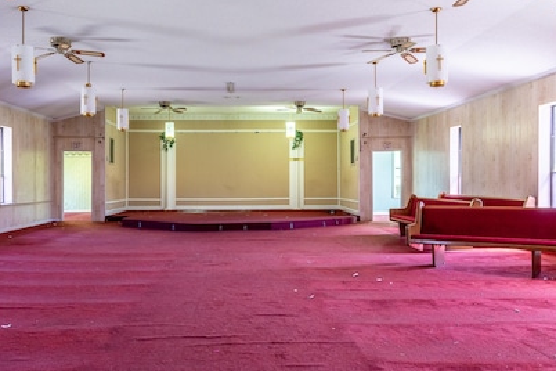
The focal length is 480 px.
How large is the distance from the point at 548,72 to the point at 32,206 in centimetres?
1197

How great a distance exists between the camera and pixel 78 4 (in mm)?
5517

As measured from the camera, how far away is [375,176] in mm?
17907

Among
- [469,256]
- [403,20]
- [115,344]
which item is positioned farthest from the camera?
[469,256]

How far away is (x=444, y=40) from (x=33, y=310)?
21.9ft

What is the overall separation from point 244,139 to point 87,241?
784 centimetres

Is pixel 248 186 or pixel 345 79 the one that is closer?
pixel 345 79

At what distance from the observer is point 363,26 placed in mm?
6799

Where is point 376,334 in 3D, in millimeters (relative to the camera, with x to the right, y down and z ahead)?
(759, 1150, 3904)

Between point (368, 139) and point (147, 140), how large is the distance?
717cm

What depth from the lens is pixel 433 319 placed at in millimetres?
4365

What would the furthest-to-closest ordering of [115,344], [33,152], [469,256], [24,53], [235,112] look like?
1. [235,112]
2. [33,152]
3. [469,256]
4. [24,53]
5. [115,344]

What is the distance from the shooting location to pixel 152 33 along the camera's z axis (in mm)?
6816

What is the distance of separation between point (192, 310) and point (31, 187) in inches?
381

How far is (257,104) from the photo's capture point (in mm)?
13653

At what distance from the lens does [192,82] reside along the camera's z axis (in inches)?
409

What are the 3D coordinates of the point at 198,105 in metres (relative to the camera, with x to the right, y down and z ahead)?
(-2.37, -2.36, 14.00)

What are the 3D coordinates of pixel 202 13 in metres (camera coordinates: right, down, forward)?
(-0.97, -2.22, 6.02)

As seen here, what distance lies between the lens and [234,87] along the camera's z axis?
36.4 ft

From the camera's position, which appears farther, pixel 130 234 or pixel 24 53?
pixel 130 234

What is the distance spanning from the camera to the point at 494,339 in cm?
382

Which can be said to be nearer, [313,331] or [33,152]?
[313,331]

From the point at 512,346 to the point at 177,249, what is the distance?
5.81m
